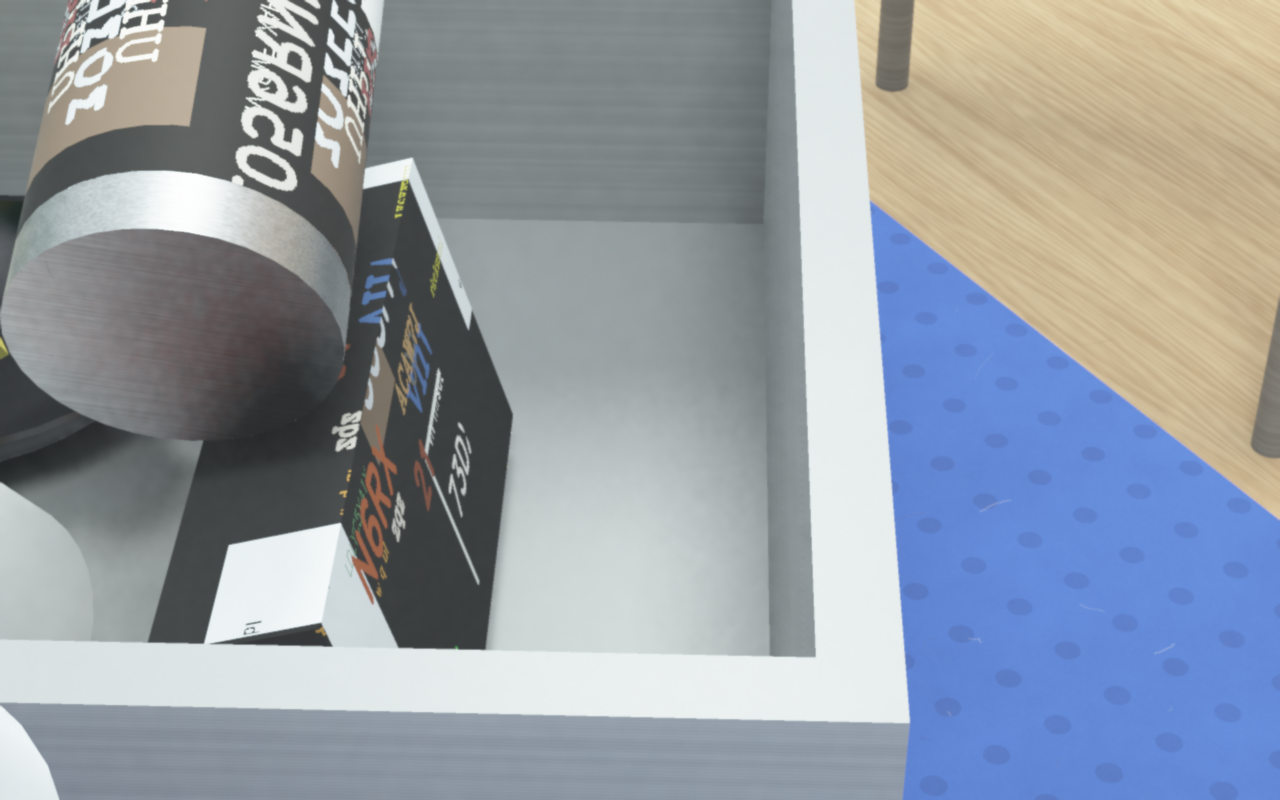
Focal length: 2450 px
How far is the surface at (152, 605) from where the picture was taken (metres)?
around 0.637 m
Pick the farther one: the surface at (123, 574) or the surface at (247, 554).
the surface at (123, 574)
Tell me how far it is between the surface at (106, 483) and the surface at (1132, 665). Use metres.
around 0.281 m
